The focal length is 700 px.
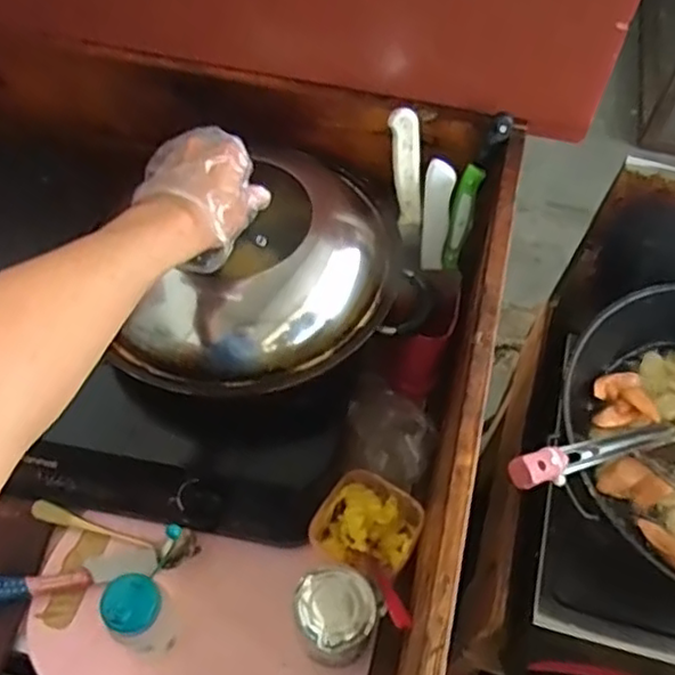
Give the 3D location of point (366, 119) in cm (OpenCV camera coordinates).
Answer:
(3.2, -23.9, 77.1)

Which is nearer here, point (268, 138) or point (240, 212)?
point (240, 212)

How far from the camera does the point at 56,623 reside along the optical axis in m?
0.69

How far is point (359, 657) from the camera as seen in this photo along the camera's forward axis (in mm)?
679

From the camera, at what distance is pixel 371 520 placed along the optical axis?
707mm

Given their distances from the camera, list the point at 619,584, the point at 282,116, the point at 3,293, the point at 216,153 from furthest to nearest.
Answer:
the point at 282,116, the point at 619,584, the point at 216,153, the point at 3,293

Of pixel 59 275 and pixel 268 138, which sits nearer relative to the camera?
pixel 59 275

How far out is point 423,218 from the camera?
28.69 inches

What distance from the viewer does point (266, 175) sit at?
78.4 centimetres

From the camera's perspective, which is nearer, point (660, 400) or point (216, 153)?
point (216, 153)

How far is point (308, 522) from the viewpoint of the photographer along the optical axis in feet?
2.32

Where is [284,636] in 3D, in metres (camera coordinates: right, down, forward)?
(-0.052, 0.293, 0.688)

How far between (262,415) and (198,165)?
0.46 metres

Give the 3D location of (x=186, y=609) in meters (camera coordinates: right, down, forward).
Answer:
(-0.151, 0.272, 0.704)

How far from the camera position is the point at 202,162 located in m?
0.56

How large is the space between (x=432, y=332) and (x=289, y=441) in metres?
0.33

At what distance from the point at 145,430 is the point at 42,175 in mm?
323

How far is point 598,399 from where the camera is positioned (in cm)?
71.0

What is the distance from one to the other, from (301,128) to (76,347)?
437 millimetres

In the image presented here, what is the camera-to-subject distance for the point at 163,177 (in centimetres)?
55.5

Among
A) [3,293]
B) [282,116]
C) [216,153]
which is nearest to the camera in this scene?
[3,293]

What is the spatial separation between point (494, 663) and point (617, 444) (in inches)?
11.37

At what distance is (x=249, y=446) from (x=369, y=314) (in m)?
0.35
